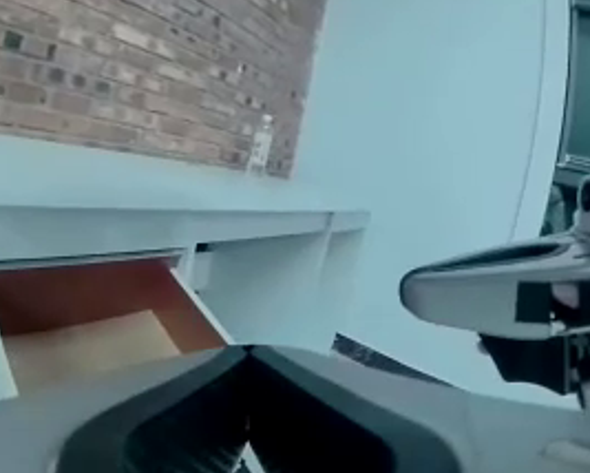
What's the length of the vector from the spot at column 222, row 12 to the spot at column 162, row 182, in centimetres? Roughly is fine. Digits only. 83
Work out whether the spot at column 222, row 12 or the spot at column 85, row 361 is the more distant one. spot at column 222, row 12
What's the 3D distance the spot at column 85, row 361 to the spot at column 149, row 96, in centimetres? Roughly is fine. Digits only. 79
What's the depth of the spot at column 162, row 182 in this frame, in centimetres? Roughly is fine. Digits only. 55
